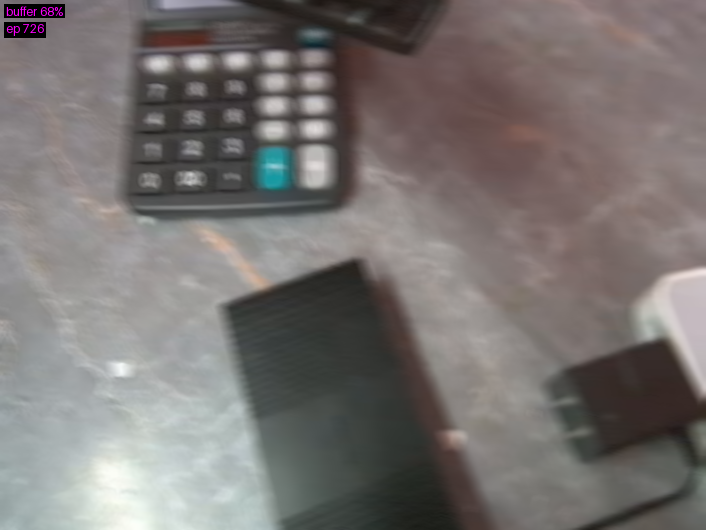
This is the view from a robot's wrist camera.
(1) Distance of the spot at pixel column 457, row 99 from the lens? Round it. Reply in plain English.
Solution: Approximately 29cm.
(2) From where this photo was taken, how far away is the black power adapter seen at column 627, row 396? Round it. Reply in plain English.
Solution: Approximately 19cm.
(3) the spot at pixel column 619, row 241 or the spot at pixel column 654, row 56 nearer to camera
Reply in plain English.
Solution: The spot at pixel column 619, row 241 is nearer.
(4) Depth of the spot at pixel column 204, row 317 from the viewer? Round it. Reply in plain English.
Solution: Roughly 24cm.
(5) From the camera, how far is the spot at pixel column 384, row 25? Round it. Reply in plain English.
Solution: Somewhere near 11cm.
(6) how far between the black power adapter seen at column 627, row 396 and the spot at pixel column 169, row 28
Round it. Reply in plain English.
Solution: About 29cm, straight-line.
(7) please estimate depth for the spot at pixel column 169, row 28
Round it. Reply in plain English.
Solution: Approximately 29cm.
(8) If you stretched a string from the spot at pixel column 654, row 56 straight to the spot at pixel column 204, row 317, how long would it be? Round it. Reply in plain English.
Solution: It's about 30cm.
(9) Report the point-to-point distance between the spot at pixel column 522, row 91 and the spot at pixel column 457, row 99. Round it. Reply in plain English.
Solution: approx 4cm
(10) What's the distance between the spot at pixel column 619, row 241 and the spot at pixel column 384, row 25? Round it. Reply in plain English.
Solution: That's roughly 19cm.
